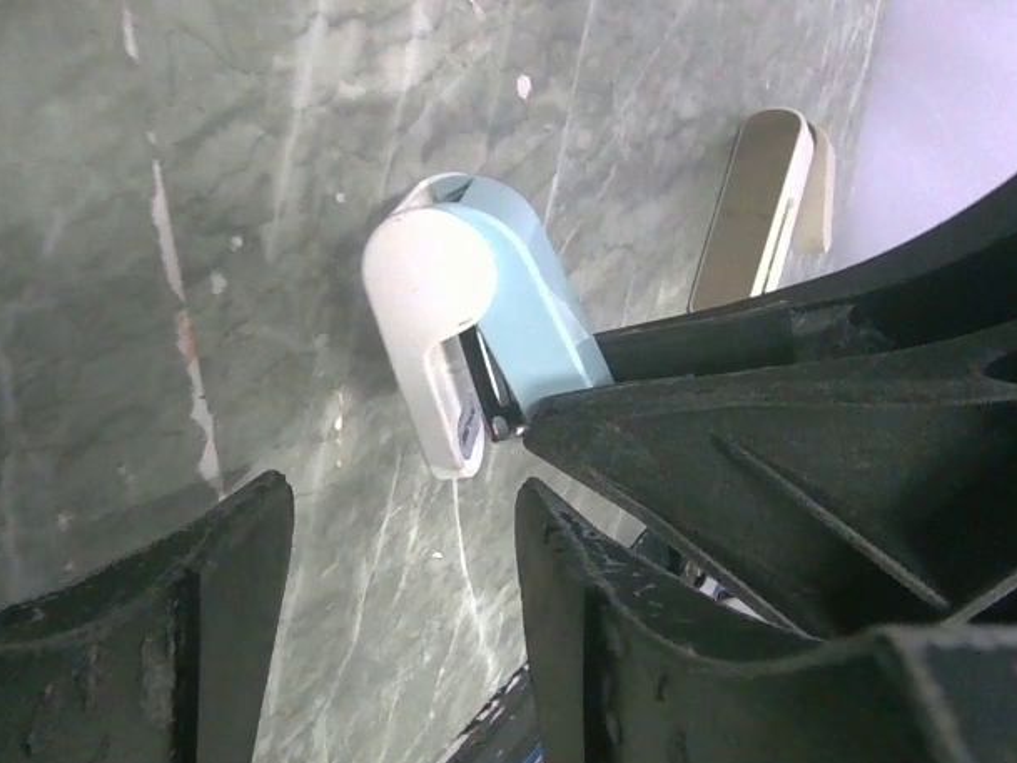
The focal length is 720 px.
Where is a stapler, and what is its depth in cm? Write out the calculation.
Position in the image: (483, 329)
Endpoints: (417, 186), (524, 429)
Size in the image = √((524 - 417)² + (429 - 186)²) = 266 px
Actual size ≈ 5.3 cm
Distance = focal length · actual size / size in the image = 720 · 5.3 / 266 = 14.3 cm
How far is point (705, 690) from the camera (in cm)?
4.3
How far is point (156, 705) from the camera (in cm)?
7.3
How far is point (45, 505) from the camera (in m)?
0.12
